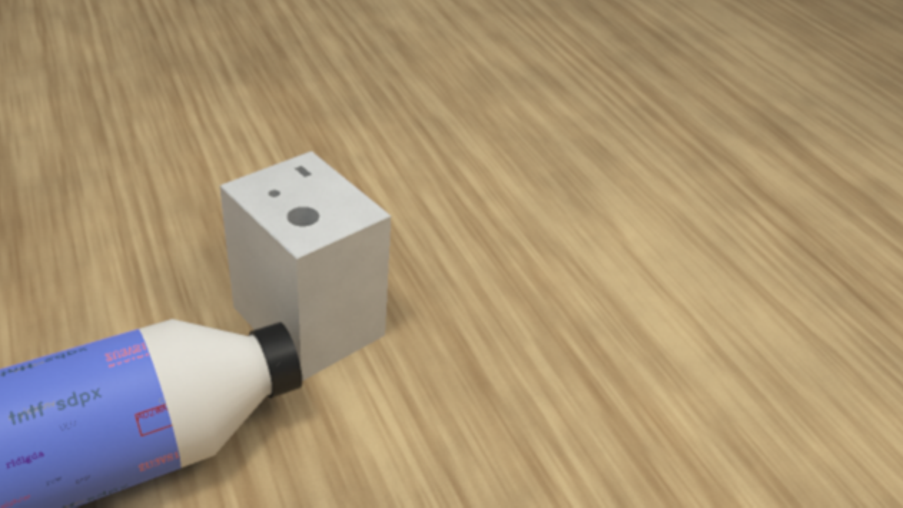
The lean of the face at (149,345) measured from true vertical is 86°.
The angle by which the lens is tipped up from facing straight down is 50°.
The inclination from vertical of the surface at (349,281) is 0°.
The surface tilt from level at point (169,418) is 58°.
